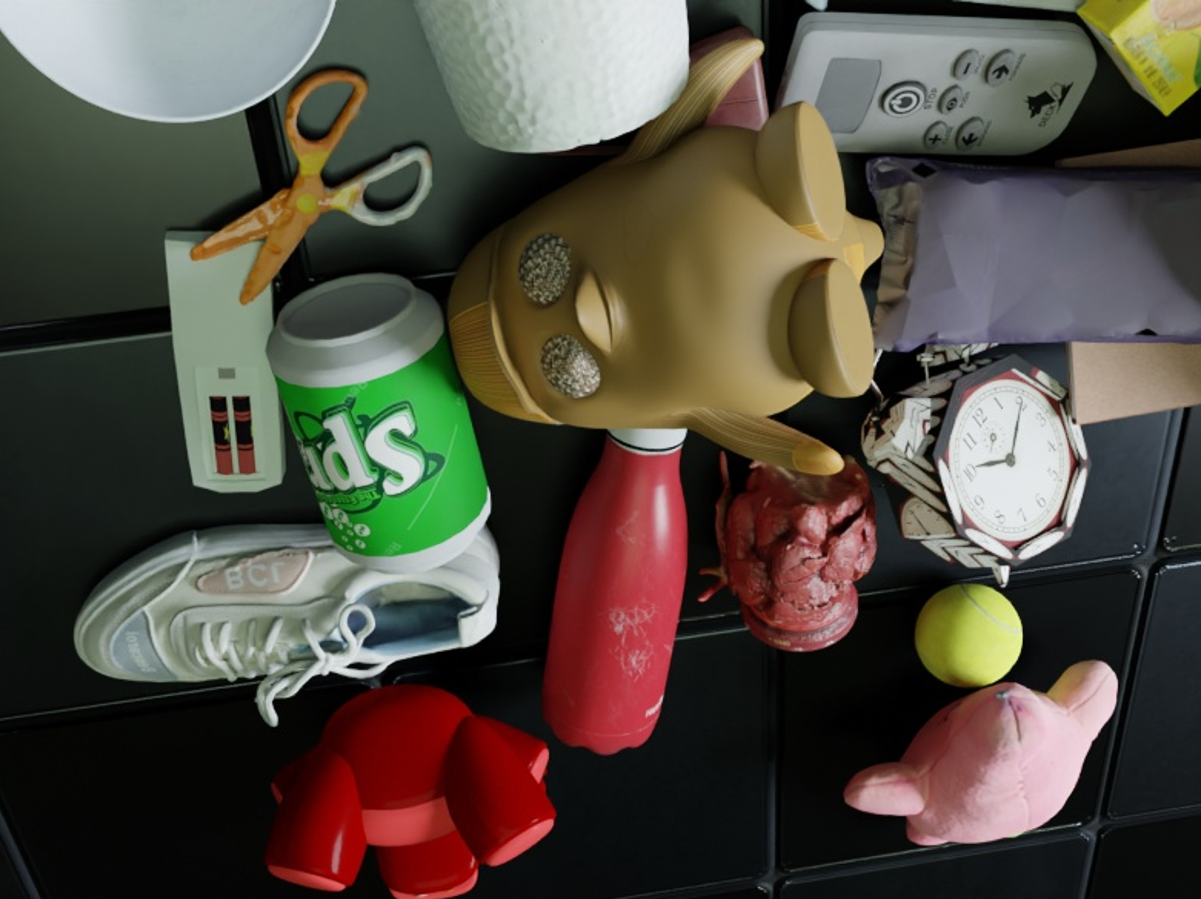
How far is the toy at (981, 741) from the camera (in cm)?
90.2
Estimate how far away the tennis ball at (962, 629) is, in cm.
88.3
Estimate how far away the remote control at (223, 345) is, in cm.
72.4
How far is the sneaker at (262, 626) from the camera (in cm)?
78.1
